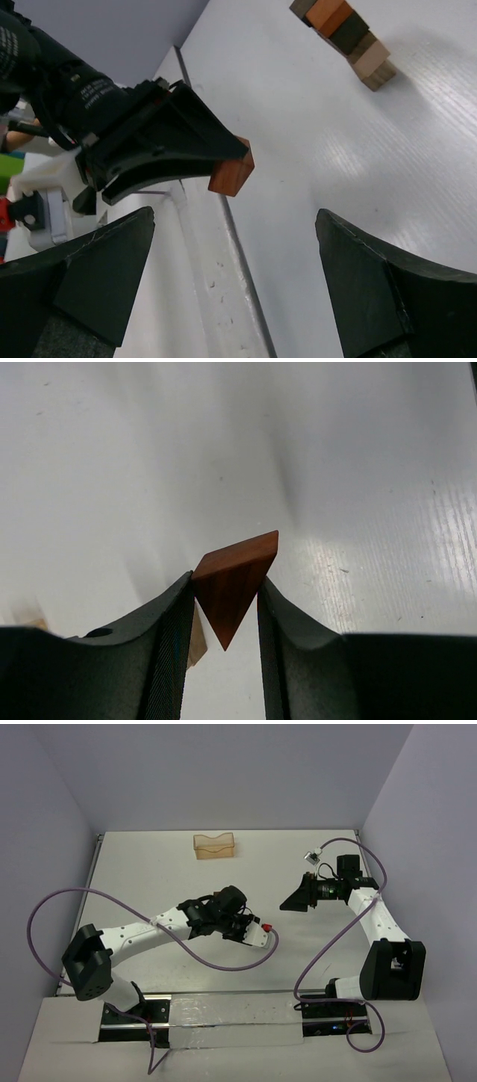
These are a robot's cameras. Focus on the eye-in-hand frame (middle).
### Which one is closer up, the surface at (345, 615) or the reddish-brown triangular wedge seen at (234, 574)?
reddish-brown triangular wedge seen at (234, 574)

### How far is it from the reddish-brown triangular wedge seen at (234, 574) over to the surface at (387, 615) (centimeters)? Round it.
18

### Please determine whether the surface at (175, 611) is closer to the camera than the surface at (406, 623). Reply YES or NO.
YES

### What depth would a depth sensor at the camera report for the surface at (387, 615) (centimeters)? Round it.
24

### Along the viewing direction, how far away is the surface at (441, 554) (centimeters)? Round it.
22

### Is the surface at (99, 590) more distant from the camera than 88 cm? Reply YES or NO.
NO

### Find the distance between the surface at (175, 611) and the surface at (99, 590). (Unit: centimeters) Round it.
32

### 60 cm: is the surface at (83, 539) farther than that from the camera? Reply YES or NO.
NO

